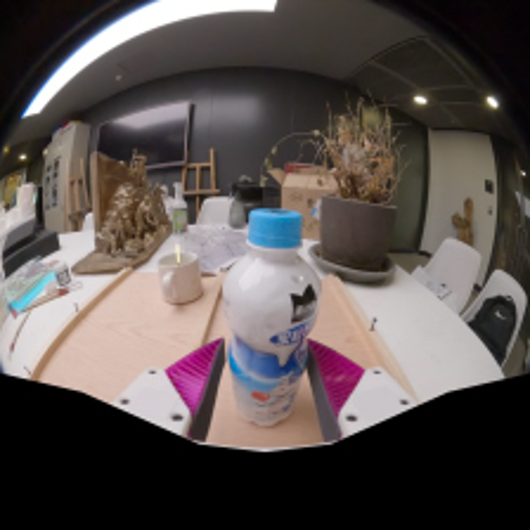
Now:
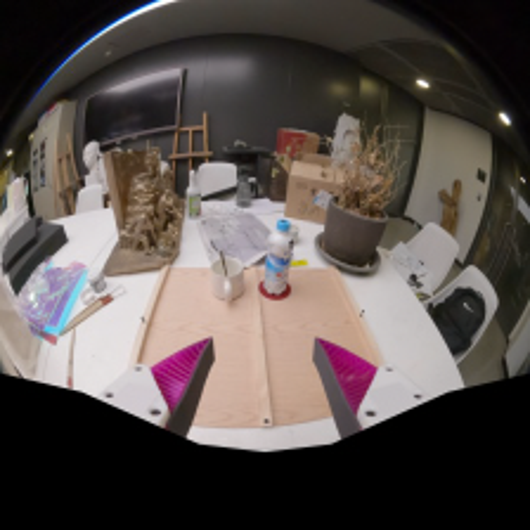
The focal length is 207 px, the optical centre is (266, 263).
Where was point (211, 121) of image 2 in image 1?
[218, 159]
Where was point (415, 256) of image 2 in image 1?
[435, 280]
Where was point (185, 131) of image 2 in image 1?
[193, 167]
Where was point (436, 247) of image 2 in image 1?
[457, 263]
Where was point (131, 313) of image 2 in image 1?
[75, 305]
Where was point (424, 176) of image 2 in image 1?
[436, 204]
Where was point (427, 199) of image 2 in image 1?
[440, 229]
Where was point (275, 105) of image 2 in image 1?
[280, 141]
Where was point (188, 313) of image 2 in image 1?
[124, 312]
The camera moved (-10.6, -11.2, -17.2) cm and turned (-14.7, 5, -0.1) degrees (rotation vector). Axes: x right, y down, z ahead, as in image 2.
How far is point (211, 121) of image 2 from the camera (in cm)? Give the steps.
Match in image 1: (218, 159)
Lens distortion: too large to triangulate
Depth by eye ≈ 193.7 cm
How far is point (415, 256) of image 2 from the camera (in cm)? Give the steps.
Match in image 1: (435, 280)
Lens distortion: too large to triangulate
Depth by eye ≈ 129.3 cm
